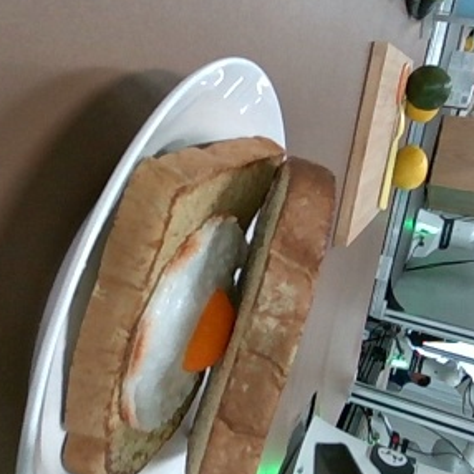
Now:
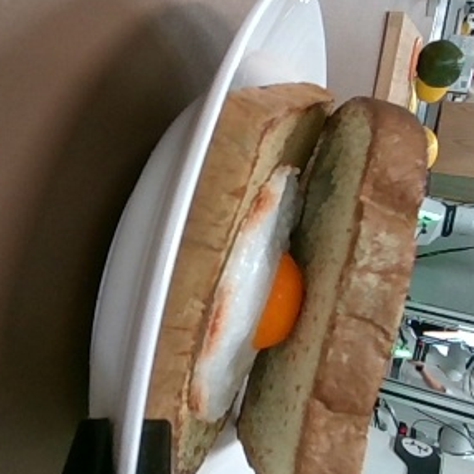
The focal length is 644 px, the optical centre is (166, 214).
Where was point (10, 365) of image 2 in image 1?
out of view
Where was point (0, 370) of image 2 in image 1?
out of view
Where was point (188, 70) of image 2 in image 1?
hidden
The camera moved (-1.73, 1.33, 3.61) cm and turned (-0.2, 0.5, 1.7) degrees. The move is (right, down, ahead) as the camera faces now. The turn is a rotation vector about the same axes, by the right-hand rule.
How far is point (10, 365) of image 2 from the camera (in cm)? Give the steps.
In image 1: out of view, so can't triangulate
Estimated depth ≈ 15.3 cm
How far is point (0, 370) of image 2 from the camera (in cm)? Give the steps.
In image 1: out of view, so can't triangulate
Estimated depth ≈ 14.9 cm
